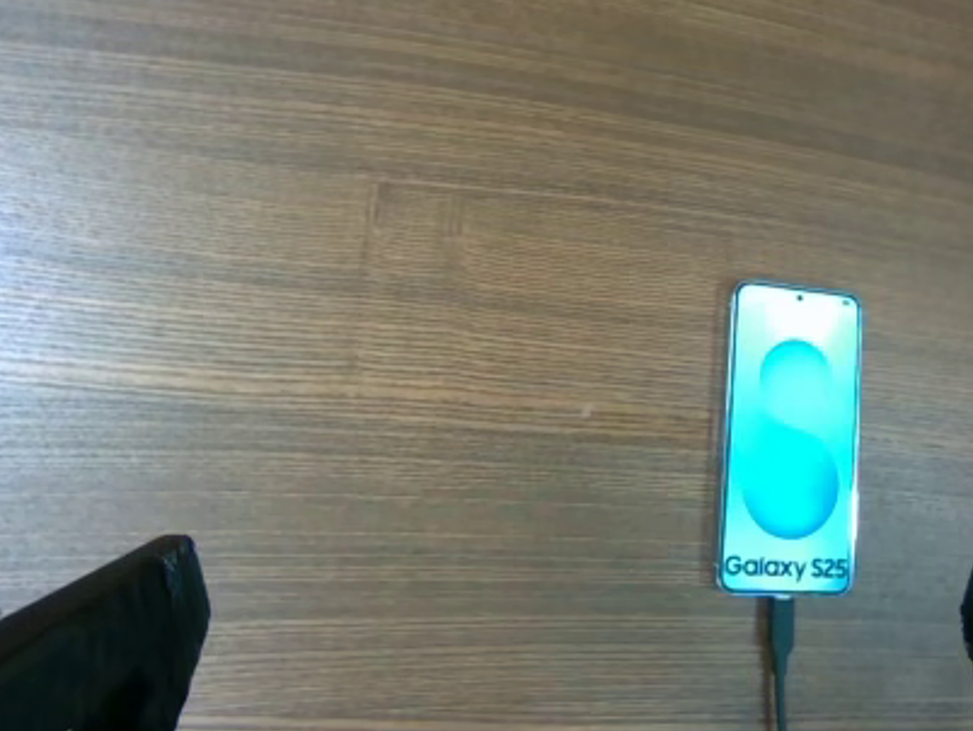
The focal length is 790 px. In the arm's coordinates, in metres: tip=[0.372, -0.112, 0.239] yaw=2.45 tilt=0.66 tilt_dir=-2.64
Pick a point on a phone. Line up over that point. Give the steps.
Phone: at (792, 381)
Going straight down, the gripper lands at: (426, 464)
Offset right in the image ≈ 0.172 m
Offset up in the image ≈ 0.039 m
Image right, in the arm's axes = (cos(yaw), sin(yaw)) = (cos(2.45), sin(2.45)) = (-0.770, 0.638)
Image up, in the arm's axes = (-sin(yaw), cos(yaw)) = (-0.638, -0.770)
Move = offset right × image right + offset up × image up = 0.172 × (-0.770, 0.638) + 0.039 × (-0.638, -0.770) = (-0.157, 0.080) m
Goal = tip + move = (0.372, -0.112) + (-0.157, 0.080) = (0.215, -0.032) m
Distance to move = √((-0.157)² + 0.080²) = 0.176 m
Lined up to begin with (within 0.02 m)? 0.176 ≥ 0.02, so no
